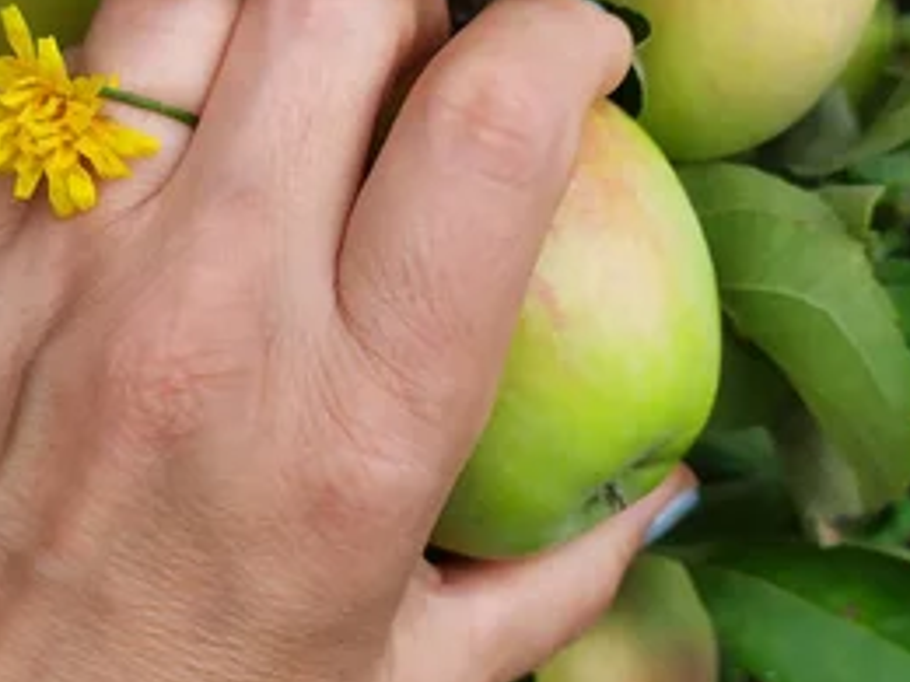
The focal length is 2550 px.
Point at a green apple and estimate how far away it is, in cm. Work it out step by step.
Location: (596, 354)
Opposite edges: (523, 554), (663, 159)
Apparent span = sqrt((663 - 523)^2 + (554 - 159)^2) = 419 px
Actual span: about 6.3 cm
Depth = focal length * actual span / apparent span = 2550 * 6.3 / 419 = 38.3 cm
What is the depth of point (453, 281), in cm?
35.4
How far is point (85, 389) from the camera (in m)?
0.36
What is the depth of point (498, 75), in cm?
35.7
